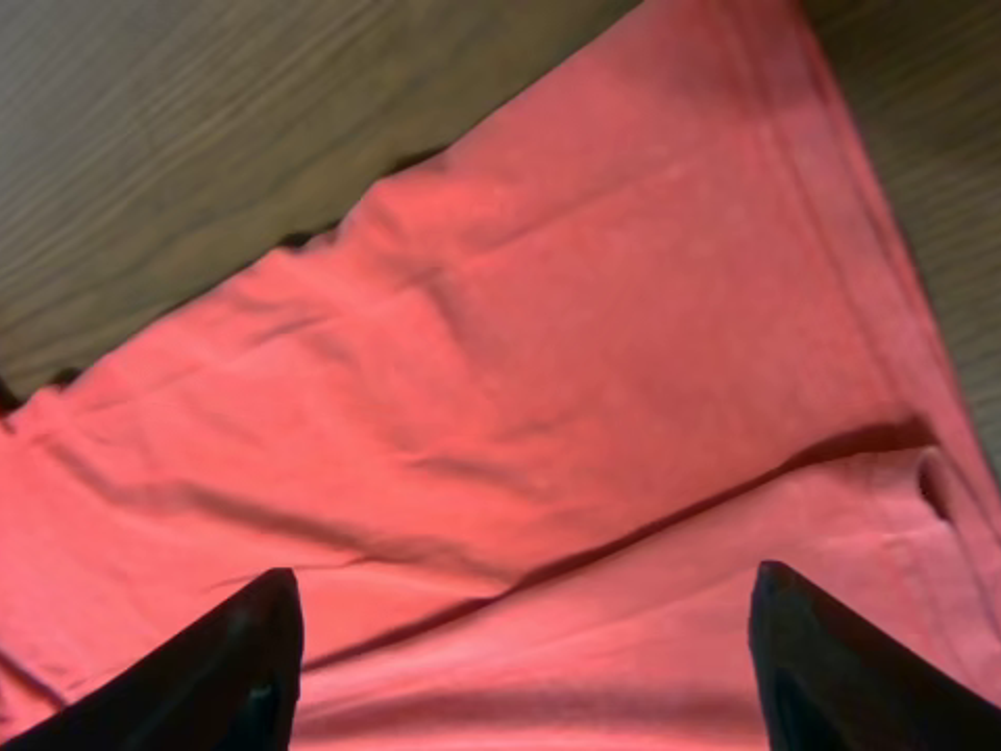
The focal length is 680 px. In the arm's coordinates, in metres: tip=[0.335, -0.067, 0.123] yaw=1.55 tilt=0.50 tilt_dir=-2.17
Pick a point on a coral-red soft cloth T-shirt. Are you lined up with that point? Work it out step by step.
Coral-red soft cloth T-shirt: at (576, 393)
Spot straight below the gripper: (700, 419)
Offset right in the image: about -0.042 m
Offset up in the image: about 0.005 m
Image right, in the arm's axes = (cos(yaw), sin(yaw)) = (cos(1.55), sin(1.55)) = (0.021, 1.000)
Image up, in the arm's axes = (-sin(yaw), cos(yaw)) = (-1.000, 0.021)
Move = offset right * image right + offset up * image up = -0.042 * (0.021, 1.000) + 0.005 * (-1.000, 0.021) = (-0.006, -0.042) m
Target = tip + move = (0.335, -0.067) + (-0.006, -0.042) = (0.329, -0.109) m
Length of the move = sqrt((-0.006)^2 + (-0.042)^2) = 0.042 m
Lined up (within 0.02 m)? 0.042 >= 0.02, so no
